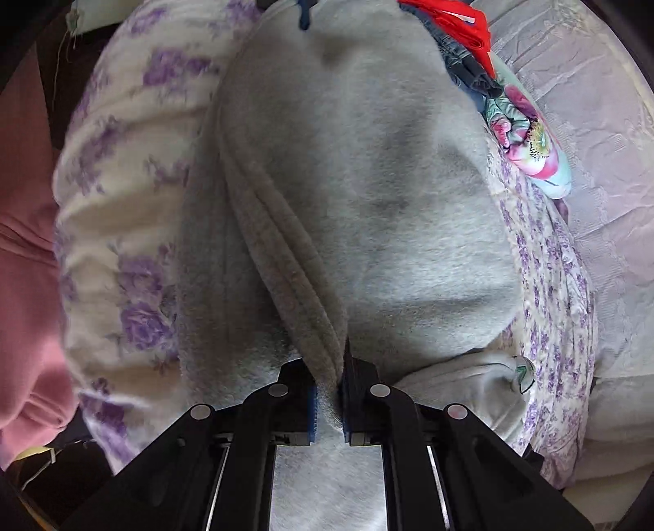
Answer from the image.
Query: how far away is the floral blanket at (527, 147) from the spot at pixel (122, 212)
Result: 57.8 cm
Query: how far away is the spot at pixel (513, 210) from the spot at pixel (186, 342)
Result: 48.7 cm
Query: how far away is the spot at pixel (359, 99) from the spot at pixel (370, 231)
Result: 8.4 cm
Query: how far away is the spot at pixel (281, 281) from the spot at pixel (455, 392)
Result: 14.0 cm
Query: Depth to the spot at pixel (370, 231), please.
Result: 13.3 cm
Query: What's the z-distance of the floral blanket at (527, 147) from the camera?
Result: 31.8 cm
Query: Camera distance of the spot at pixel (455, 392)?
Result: 14.6 cm
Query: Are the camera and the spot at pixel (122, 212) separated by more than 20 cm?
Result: Nope
